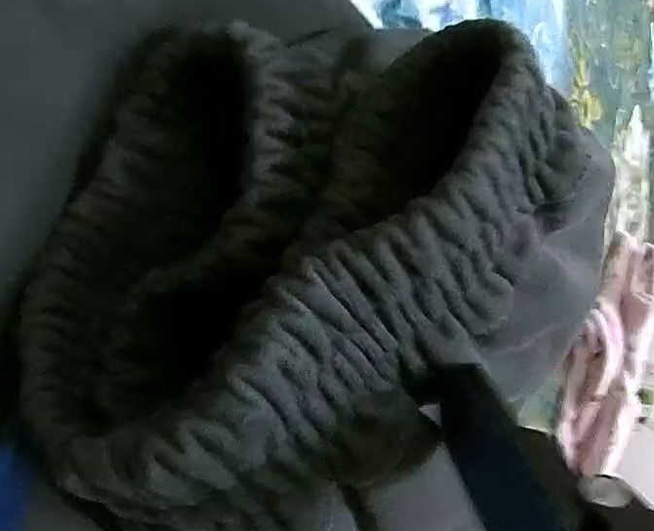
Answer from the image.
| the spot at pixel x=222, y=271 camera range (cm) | 10 |
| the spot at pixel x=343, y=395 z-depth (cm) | 10 |
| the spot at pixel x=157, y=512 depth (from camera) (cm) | 9 |
